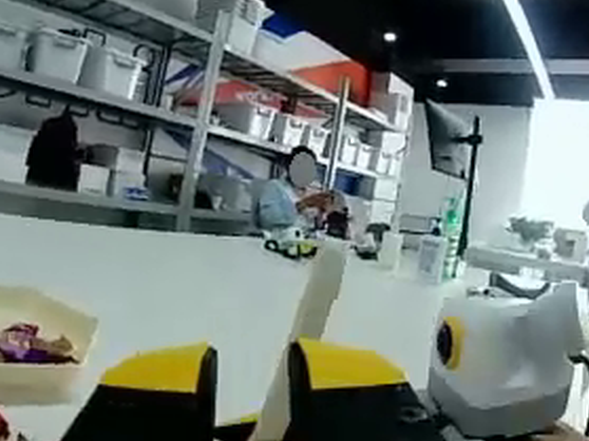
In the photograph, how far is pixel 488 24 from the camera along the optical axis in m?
3.921

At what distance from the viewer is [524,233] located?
3.355 metres

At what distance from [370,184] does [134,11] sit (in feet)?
9.972

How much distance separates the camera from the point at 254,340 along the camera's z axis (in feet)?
1.920

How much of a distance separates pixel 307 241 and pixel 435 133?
105.4 cm

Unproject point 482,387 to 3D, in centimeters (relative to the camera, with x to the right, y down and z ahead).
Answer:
(8.8, 8.0, 18.6)

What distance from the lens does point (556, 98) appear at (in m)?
4.670

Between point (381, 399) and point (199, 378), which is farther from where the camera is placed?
point (199, 378)

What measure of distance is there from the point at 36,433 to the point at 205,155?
298.7cm

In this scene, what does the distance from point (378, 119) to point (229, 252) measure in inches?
138.67

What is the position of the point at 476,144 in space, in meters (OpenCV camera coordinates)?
(0.956, -0.365, 2.174)

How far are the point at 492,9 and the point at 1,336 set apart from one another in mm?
4441

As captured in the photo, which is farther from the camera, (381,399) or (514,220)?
(514,220)

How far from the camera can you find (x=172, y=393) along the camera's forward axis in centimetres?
9.0

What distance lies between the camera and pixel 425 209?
5.075 meters

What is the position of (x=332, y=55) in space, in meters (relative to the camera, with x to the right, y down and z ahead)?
(0.424, -1.720, 4.474)

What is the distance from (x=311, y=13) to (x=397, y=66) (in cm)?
149.8

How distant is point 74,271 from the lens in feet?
2.250

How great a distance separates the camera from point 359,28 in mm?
4414

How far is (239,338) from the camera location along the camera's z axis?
578 millimetres

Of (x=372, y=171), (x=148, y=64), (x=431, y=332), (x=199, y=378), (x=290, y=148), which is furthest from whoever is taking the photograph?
(x=372, y=171)

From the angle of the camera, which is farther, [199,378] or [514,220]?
[514,220]

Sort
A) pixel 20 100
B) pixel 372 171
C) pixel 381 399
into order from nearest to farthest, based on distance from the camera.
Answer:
pixel 381 399 → pixel 20 100 → pixel 372 171
